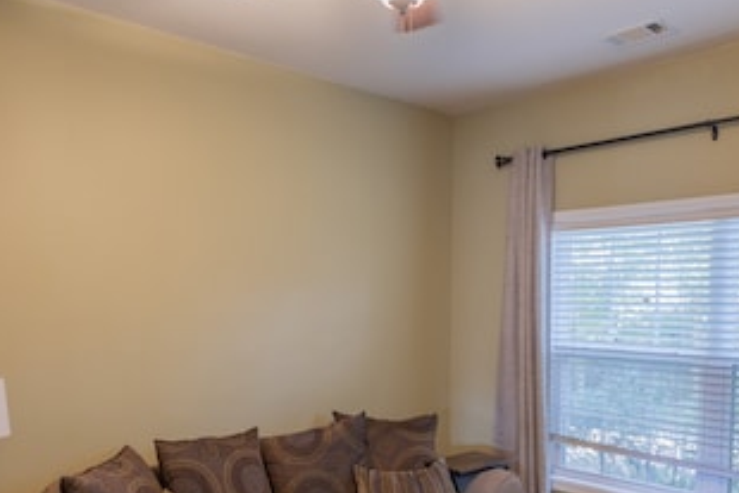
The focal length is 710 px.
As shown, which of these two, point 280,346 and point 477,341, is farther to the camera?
point 477,341

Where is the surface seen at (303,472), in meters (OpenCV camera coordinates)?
(-0.31, 1.09, 3.26)

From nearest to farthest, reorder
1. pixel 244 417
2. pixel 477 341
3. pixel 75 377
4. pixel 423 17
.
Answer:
1. pixel 423 17
2. pixel 75 377
3. pixel 244 417
4. pixel 477 341

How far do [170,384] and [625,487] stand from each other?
7.85 ft

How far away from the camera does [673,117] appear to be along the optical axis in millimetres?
3577

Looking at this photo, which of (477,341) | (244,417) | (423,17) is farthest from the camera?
(477,341)

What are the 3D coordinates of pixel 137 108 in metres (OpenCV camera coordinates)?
(-1.02, -0.59, 3.22)

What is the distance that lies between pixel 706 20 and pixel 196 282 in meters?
2.50

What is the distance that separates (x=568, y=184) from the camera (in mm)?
3968

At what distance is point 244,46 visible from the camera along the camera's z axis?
345cm

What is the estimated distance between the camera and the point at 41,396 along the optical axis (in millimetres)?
2821

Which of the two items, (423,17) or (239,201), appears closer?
(423,17)

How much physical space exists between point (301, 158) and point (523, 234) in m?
1.30

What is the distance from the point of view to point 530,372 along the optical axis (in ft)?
12.8

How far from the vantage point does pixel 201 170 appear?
341 cm

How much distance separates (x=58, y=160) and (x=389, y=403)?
7.31 feet

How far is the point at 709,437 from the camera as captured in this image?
331 cm

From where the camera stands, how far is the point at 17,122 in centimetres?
287

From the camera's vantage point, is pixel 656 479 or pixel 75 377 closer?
pixel 75 377

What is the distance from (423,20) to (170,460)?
1.99 meters

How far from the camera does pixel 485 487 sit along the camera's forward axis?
11.4 feet

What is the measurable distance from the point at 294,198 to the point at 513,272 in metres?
1.31

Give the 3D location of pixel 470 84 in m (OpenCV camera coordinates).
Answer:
(0.55, -0.85, 3.99)
